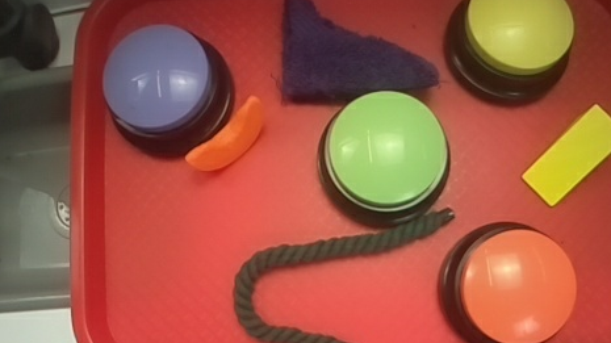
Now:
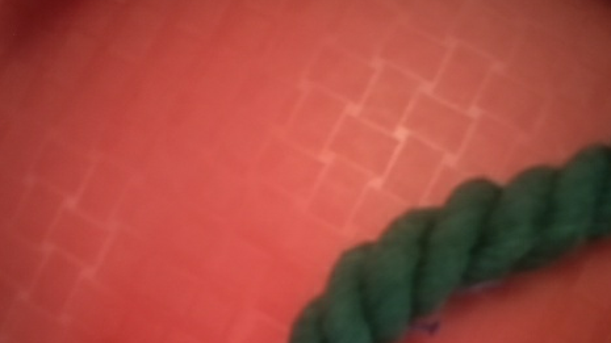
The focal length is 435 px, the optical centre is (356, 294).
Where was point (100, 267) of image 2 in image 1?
[204, 239]
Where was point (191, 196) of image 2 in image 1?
[229, 230]
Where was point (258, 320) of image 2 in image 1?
[236, 260]
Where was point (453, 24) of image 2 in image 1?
[296, 209]
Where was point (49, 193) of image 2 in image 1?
[196, 219]
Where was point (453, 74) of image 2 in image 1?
[292, 220]
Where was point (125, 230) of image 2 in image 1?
[212, 233]
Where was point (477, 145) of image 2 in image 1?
[292, 237]
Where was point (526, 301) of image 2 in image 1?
[293, 272]
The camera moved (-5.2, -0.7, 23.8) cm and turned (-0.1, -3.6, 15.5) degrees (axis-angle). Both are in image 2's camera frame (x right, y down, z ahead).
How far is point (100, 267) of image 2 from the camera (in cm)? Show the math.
Match in image 1: (204, 239)
Lens distortion: too large to triangulate
Depth ≈ 6.6 cm
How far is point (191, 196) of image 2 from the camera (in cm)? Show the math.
Match in image 1: (229, 230)
Lens distortion: small
Without the rotation = (229, 230) rotated by (0.1, 3.6, -15.5) degrees = (246, 262)
Parallax in y = 262 - 196 = 66 px
Pixels from centre = 262 - 294 = -32 px
Depth = (focal length × move down - pixels from centre × move ahead) / parallax = (435 × (-0.7) - (-32) × 23.8) / 66 = (-304.5 - (-761.6)) / 66 = 457.1 / 66 = 6.9 cm
